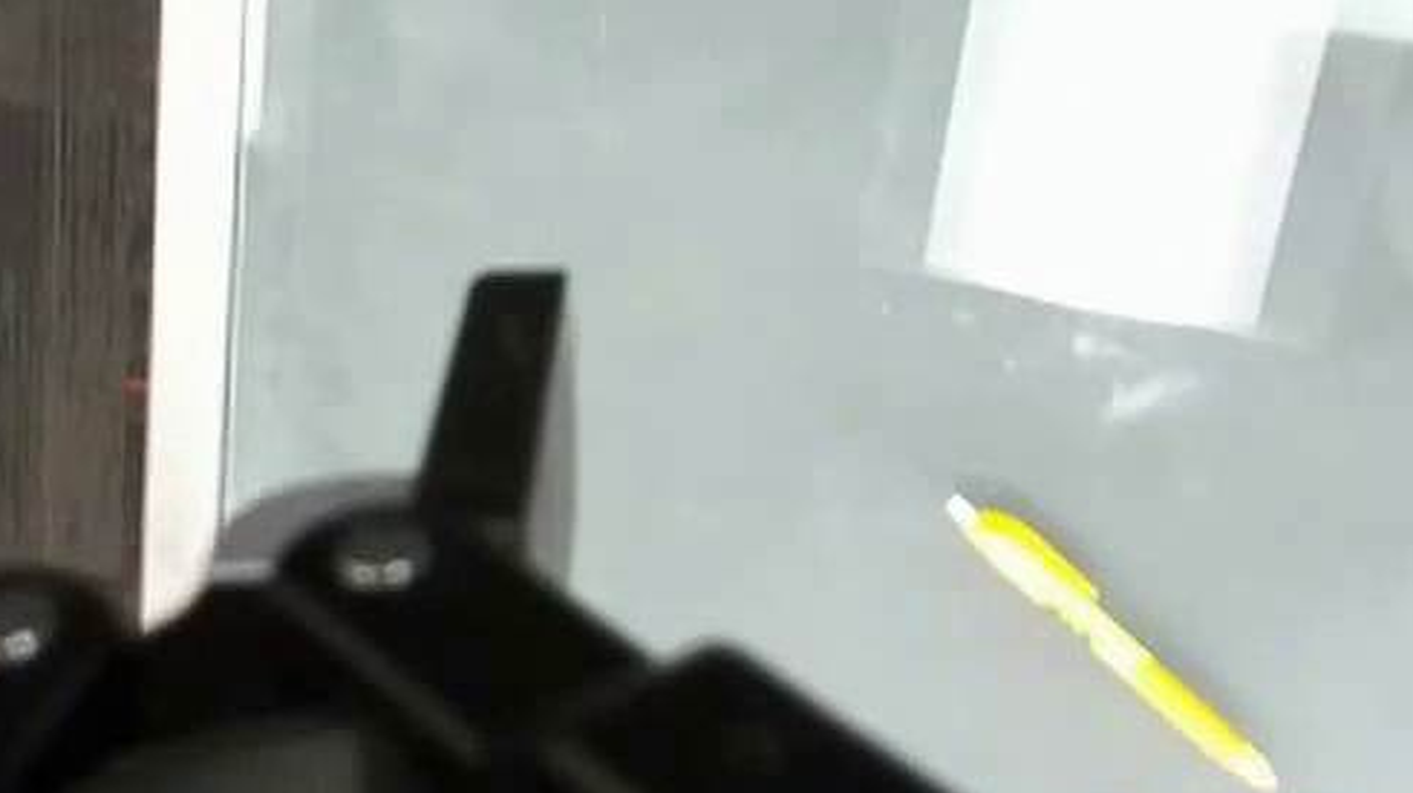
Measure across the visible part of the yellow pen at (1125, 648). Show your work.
Actual size ≈ 14.5 cm
Endpoints: (953, 493), (1276, 785)
Apparent size = sqrt((1276 - 953)^2 + (785 - 493)^2) = 435 px
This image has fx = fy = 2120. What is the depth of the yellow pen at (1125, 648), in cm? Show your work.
Distance = focal length * actual size / apparent size = 2120 * 14.5 / 435 = 70.7 cm
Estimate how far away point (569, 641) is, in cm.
10.6
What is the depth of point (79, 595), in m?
0.111
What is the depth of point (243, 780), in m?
0.112
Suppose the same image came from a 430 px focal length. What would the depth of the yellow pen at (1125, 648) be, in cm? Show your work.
Distance = focal length * actual size / apparent size = 430 * 14.5 / 435 = 14.3 cm
